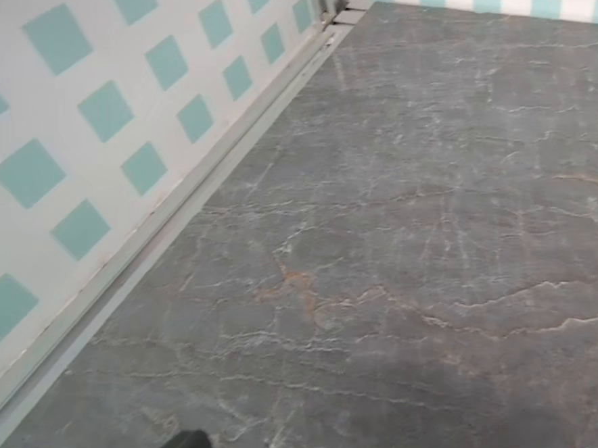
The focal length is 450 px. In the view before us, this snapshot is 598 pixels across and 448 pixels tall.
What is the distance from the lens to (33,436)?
25.1 cm

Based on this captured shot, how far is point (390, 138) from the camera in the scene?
1.037 ft

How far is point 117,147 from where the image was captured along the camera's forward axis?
37.3 centimetres

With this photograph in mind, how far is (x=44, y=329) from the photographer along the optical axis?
0.356 m

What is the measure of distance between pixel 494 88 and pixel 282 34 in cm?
24.6

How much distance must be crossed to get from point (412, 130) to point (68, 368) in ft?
0.772

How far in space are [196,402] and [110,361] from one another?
56mm

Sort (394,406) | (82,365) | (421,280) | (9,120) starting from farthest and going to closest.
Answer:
(9,120)
(82,365)
(421,280)
(394,406)

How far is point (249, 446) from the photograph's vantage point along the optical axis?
0.699 ft

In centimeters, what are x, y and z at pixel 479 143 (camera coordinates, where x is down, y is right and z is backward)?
(-5.2, 12.3, -28.9)

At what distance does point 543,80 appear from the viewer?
31.1 cm

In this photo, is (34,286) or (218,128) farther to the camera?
(218,128)

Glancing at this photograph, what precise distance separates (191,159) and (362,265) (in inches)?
8.69

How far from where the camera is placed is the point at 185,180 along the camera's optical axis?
0.418 metres

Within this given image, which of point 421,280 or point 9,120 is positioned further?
point 9,120

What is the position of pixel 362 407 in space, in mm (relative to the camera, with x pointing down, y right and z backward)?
(77, 30, -206)

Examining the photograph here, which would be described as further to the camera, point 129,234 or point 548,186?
point 129,234

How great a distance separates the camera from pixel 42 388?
26.9 centimetres

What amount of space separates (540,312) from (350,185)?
0.463 ft

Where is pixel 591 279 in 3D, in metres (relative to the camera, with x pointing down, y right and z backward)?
(0.027, 0.150, -0.204)

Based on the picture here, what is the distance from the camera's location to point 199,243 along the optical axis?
0.990 ft

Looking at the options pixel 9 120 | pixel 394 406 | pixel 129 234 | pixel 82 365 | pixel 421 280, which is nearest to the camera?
pixel 394 406
